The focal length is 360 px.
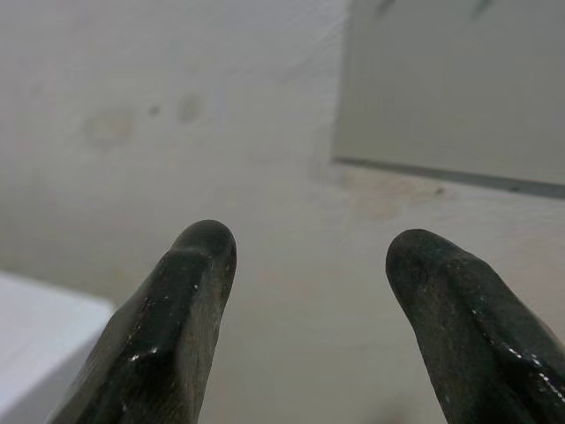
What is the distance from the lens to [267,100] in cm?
31.8

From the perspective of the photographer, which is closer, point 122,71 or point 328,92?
point 328,92

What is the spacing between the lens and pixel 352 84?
0.29m

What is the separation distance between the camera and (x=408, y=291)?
0.09 metres

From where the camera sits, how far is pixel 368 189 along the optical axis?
12.59 inches

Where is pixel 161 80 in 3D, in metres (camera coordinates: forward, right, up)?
(0.345, -0.122, 0.130)

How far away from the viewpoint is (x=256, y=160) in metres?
0.34

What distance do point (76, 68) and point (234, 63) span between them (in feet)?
0.61

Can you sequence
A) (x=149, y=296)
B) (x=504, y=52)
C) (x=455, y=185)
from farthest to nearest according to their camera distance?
(x=455, y=185)
(x=504, y=52)
(x=149, y=296)

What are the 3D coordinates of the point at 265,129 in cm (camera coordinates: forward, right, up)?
(32.9, -1.9, 7.8)

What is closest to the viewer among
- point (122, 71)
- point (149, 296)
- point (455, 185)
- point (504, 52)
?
point (149, 296)

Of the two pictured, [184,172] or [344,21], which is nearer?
[344,21]

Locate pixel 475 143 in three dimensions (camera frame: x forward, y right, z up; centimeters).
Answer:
(27.5, 14.9, 5.5)

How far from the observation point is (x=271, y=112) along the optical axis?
0.32m

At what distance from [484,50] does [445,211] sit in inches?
5.01

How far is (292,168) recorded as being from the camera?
0.34m

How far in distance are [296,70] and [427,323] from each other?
26.5 centimetres

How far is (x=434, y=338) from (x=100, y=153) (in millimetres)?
421

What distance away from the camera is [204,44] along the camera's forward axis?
317 mm

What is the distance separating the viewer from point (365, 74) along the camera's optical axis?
0.28 meters

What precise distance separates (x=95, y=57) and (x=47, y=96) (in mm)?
90

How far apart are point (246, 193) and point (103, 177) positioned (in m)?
0.19

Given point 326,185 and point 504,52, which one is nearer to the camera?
point 504,52
